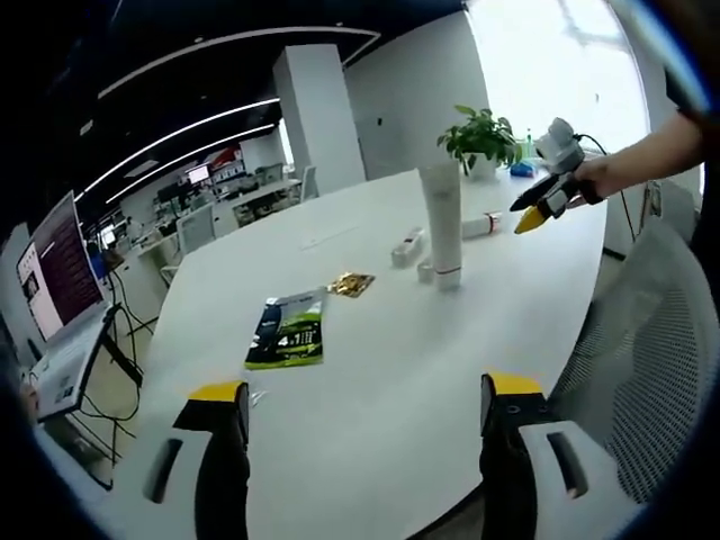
Along the viewing direction, how far away is the point at (537, 396)?
a) 12cm b) 4cm c) 7cm
=> c
For this photo, is the point at (420, 78) or the point at (233, 321) closer to the camera?
a) the point at (420, 78) b) the point at (233, 321)
=> b
Determine whether the point at (228, 174) is positioned farther from the camera than the point at (440, 128).
a) No b) Yes
=> b
